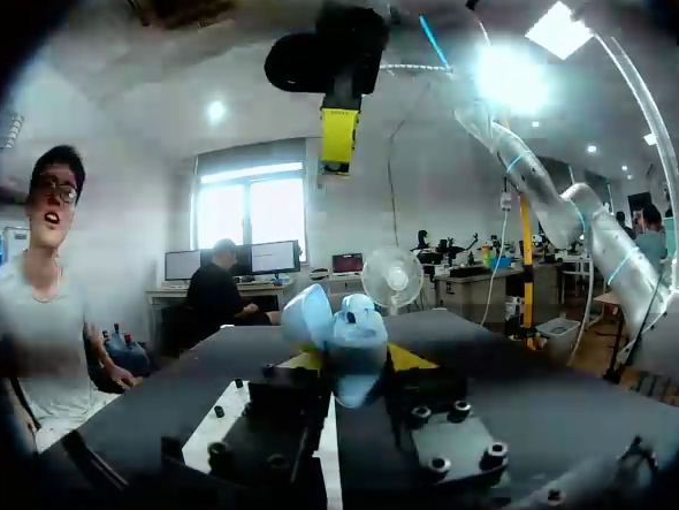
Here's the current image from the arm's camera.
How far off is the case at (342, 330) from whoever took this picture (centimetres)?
10.2 centimetres.
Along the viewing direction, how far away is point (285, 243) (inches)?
98.6 inches.
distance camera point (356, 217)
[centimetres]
281.8 centimetres.
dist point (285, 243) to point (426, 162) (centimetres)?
199.1 centimetres.
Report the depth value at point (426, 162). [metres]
2.797 metres.
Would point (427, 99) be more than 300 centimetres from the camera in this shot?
No.
